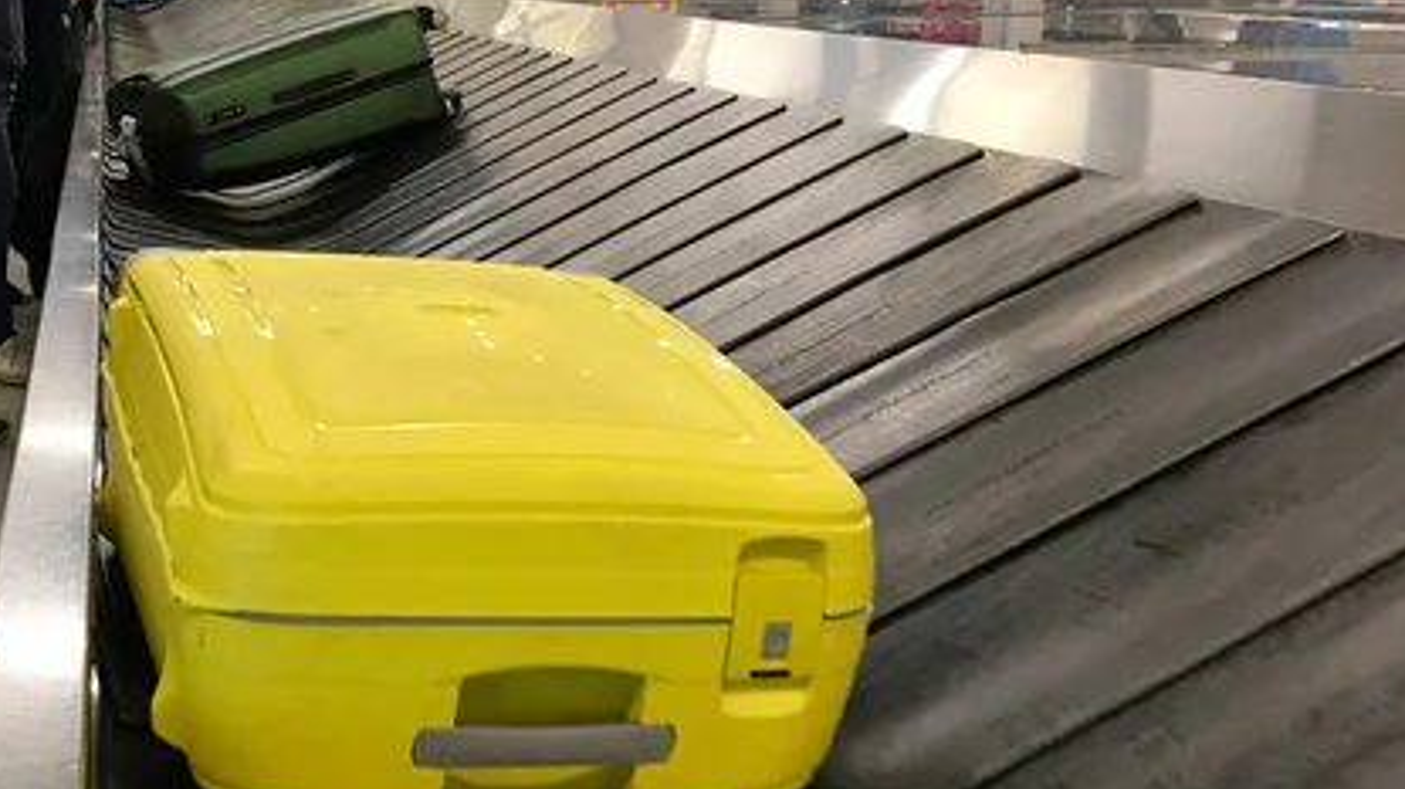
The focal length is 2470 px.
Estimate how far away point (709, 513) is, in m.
2.101
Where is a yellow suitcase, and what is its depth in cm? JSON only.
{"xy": [468, 553], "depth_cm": 206.2}
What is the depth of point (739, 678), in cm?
215.2
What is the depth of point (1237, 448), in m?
2.446
